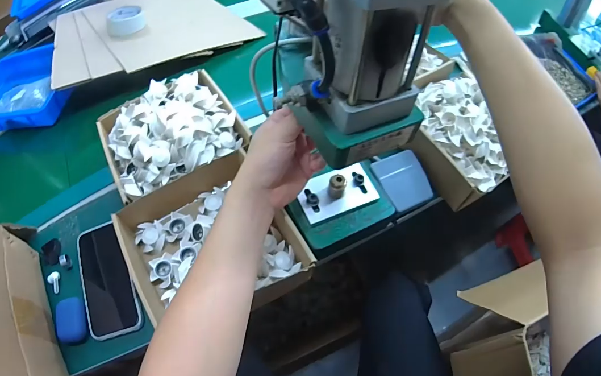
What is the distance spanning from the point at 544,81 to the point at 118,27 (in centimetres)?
77.3

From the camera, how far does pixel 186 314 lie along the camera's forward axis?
0.963 ft

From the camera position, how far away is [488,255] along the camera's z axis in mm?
1230

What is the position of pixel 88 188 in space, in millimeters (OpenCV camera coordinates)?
(-345, -8, 498)

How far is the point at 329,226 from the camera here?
0.437 m

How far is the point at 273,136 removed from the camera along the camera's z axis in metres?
0.363

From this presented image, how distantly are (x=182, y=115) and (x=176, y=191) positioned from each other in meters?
0.110

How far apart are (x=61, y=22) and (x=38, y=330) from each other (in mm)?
786

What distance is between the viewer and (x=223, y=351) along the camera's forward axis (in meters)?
0.300

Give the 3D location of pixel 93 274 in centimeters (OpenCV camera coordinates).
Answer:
(-28.9, 11.5, 41.7)

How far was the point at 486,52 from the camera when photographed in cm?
25.6

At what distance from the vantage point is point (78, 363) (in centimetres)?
36.3

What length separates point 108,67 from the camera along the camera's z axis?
56.2cm

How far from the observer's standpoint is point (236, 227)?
34.4cm

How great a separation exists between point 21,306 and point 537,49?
123.5cm

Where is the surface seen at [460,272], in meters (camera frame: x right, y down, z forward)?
(0.598, 0.294, 1.171)

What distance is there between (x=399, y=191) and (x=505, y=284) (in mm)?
292
